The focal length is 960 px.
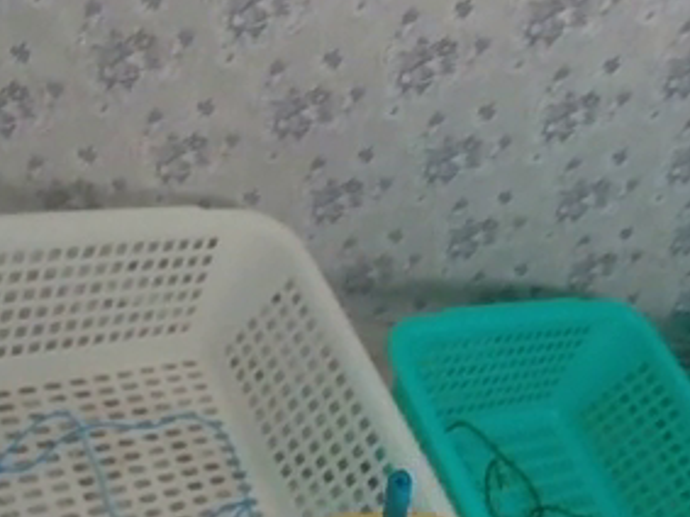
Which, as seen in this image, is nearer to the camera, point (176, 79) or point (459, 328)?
point (176, 79)

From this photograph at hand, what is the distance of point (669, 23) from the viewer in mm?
601

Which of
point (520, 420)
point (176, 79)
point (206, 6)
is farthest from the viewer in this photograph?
point (520, 420)

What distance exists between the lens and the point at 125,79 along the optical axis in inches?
23.12

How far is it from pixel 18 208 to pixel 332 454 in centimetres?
27.4

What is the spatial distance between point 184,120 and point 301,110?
7.6cm

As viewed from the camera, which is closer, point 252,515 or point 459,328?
point 252,515

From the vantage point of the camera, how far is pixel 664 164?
695mm

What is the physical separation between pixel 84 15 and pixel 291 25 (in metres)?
0.12

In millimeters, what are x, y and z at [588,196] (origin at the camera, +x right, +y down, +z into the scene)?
(182, -47, 711)

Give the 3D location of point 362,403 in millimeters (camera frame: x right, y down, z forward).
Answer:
(10, 86, 574)

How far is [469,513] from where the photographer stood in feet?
1.81

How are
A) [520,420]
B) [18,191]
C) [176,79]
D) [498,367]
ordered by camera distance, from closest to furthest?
[176,79]
[18,191]
[498,367]
[520,420]

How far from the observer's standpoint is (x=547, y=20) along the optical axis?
0.59 m

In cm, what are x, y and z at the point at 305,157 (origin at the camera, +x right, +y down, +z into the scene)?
(-2.7, -6.9, 65.2)

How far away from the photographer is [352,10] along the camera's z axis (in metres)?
0.57

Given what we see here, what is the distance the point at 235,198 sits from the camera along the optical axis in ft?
2.21

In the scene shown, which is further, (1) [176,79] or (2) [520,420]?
(2) [520,420]

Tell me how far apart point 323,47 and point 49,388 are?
0.875 feet

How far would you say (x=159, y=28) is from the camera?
0.56 meters

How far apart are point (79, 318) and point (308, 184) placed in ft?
0.59

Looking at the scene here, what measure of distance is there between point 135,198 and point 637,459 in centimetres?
42.5

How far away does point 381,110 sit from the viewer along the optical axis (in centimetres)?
63.0
